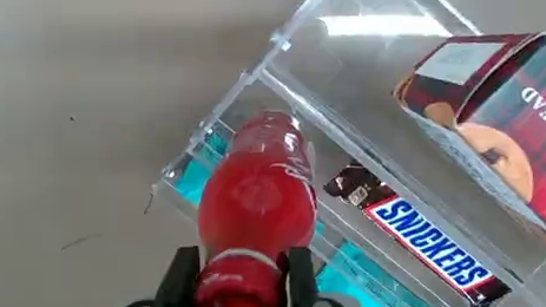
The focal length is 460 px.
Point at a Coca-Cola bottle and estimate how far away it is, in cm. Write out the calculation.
Pixel: (251, 222)
Opposite edges: (201, 238), (309, 243)
Apparent span = sqrt((309 - 201)**2 + (243 - 238)**2) = 108 px
Real span ~ 4.1 cm
Distance from the camera = focal length * real span / apparent span = 460 * 4.1 / 108 = 17.5 cm
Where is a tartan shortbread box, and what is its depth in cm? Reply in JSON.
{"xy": [533, 139], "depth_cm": 13.8}
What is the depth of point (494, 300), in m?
0.297
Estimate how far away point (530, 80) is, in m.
0.136
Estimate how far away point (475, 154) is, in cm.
14.4
